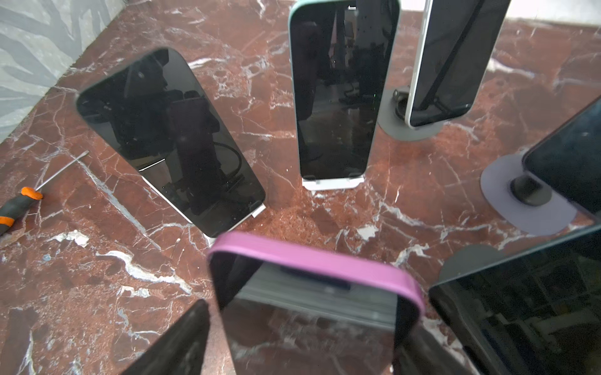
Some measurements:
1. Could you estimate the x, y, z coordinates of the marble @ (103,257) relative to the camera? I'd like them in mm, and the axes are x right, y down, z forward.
[-217, 72, 240]
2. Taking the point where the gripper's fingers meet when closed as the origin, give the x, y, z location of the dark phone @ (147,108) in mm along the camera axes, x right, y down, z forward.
[-100, -102, 48]
